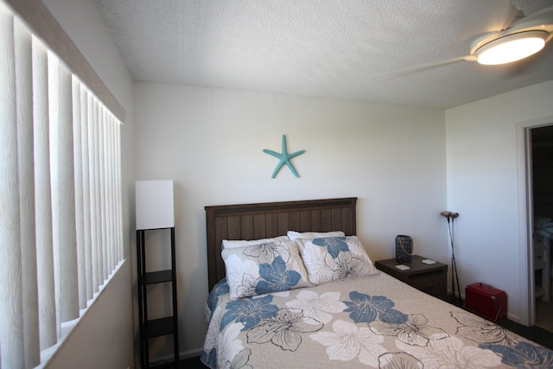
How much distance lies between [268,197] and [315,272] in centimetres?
90

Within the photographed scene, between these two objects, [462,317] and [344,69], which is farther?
[344,69]

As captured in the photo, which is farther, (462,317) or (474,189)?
(474,189)

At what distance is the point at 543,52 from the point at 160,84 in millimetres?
3177

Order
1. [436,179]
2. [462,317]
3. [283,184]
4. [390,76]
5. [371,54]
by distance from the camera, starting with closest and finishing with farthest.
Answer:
[462,317], [371,54], [390,76], [283,184], [436,179]

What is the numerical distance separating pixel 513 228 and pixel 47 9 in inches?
159

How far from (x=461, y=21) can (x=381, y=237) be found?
2.41m

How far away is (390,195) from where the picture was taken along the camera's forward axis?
124 inches

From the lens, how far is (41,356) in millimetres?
776

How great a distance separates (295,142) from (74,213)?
2.07m

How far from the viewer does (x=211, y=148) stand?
2.42 m

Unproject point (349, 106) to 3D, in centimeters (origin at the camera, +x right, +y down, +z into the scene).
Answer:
(88, -93, 295)

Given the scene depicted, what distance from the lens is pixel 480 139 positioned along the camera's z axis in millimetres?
3043

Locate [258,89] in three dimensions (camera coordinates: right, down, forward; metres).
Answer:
(-0.18, -0.98, 2.53)

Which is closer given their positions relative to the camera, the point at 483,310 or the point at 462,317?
the point at 462,317

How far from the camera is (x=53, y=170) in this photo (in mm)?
910

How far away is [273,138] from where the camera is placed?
262cm

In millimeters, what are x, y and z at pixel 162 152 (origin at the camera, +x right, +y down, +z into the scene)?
(-1054, -296, 2275)

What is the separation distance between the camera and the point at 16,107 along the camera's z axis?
664 millimetres

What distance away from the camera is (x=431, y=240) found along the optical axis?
3.34m

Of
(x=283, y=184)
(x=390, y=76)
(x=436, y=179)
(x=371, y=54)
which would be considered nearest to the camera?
(x=371, y=54)

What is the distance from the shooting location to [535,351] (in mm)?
1236

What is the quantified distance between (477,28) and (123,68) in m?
2.30
